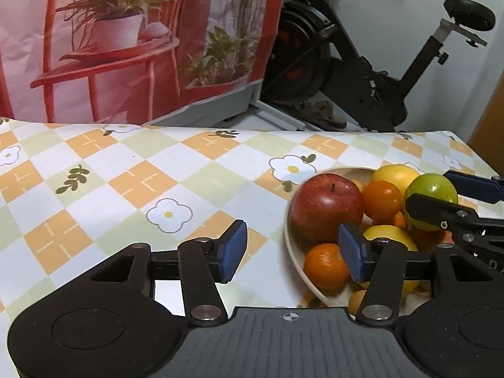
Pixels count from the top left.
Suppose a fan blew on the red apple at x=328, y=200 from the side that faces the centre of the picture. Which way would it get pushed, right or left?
Right
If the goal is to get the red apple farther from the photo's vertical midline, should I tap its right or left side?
Left
